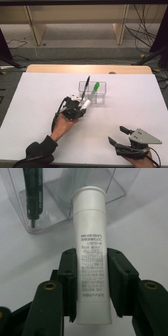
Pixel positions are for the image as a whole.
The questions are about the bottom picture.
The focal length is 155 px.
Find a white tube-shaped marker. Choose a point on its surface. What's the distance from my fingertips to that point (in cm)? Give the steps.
Where the fingertips would meet: at (91, 260), depth ≈ 11.4 cm
White tube-shaped marker: at (91, 253), depth ≈ 8.0 cm
Forward = object depth - fingertip depth = 8.0 - 11.4 = -3.4 cm
Right of the fingertips ≈ -0.3 cm
Down from the fingertips ≈ -0.6 cm
Distance = √(forward² + right² + down²) = √((-3.4)² + (-0.3)² + (-0.6)²) = 3.5 cm
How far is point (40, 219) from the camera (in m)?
0.13
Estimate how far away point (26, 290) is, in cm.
12.5
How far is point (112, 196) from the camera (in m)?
0.17
